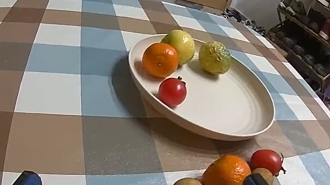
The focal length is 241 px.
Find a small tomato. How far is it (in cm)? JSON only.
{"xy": [172, 91], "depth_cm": 24.6}
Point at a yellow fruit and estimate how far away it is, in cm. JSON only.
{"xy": [181, 45], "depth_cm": 30.2}
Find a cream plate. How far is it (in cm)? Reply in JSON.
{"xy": [230, 109], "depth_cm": 28.9}
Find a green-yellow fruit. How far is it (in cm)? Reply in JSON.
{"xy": [215, 57], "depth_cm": 31.5}
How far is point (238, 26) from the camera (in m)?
0.613
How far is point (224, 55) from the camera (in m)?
0.316
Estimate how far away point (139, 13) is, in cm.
46.6
